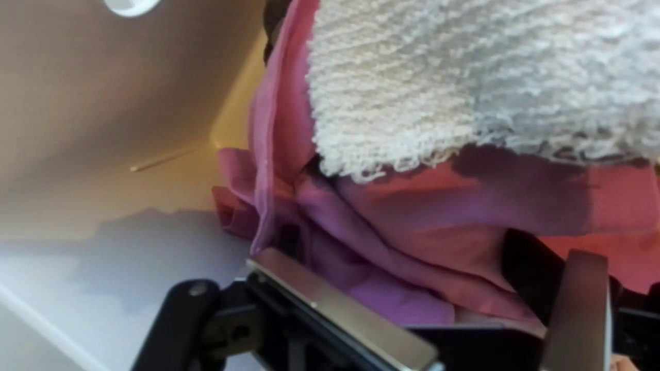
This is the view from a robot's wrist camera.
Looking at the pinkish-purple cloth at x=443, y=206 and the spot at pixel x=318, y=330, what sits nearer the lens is the spot at pixel x=318, y=330.
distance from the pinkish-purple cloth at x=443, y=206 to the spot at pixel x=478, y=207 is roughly 1 cm
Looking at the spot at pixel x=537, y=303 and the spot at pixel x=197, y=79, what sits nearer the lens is the spot at pixel x=537, y=303.
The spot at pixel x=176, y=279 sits 18 cm from the camera.
